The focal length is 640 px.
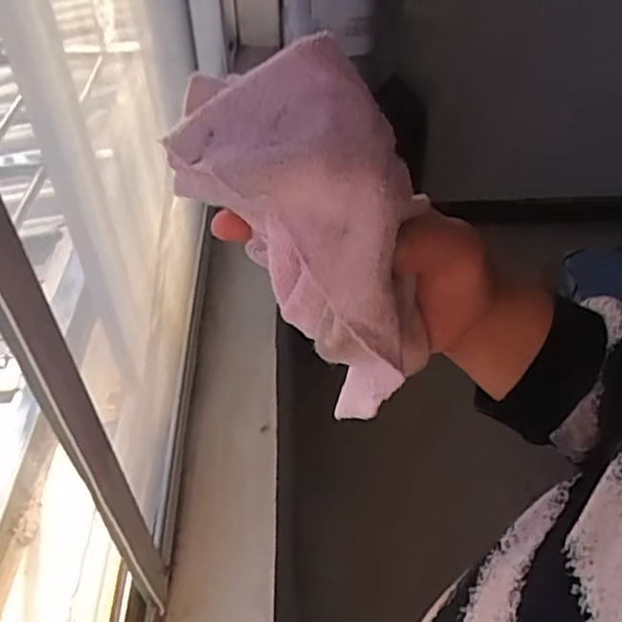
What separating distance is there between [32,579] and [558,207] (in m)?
2.191

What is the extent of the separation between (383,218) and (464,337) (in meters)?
0.126

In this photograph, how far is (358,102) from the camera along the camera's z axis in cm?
23.8

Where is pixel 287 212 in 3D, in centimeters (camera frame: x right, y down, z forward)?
(-0.9, -3.7, 24.1)

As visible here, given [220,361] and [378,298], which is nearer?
[378,298]

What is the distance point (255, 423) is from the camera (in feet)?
2.161

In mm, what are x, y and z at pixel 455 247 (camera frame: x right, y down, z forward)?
(62, -27, 273)

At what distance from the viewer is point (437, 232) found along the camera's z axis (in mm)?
271

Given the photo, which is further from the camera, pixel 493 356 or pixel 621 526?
pixel 493 356

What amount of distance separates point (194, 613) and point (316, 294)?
379mm

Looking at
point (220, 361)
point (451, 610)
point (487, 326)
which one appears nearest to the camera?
point (451, 610)

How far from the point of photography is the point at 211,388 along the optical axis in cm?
68.2

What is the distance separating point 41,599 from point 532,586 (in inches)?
18.29

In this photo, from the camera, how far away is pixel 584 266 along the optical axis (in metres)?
1.462

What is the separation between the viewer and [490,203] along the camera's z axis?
228.4 cm

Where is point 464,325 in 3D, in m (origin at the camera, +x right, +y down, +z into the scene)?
(0.079, 0.008, 0.326)

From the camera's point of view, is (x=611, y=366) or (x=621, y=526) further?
(x=611, y=366)

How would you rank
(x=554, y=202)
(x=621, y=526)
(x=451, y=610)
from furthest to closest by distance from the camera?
(x=554, y=202)
(x=451, y=610)
(x=621, y=526)

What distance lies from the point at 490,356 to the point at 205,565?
33.9cm

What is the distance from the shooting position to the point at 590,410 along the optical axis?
0.337 metres

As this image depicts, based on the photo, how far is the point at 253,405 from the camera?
66.6 centimetres

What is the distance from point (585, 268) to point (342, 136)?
137.3 cm

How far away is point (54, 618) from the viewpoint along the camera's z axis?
0.519m
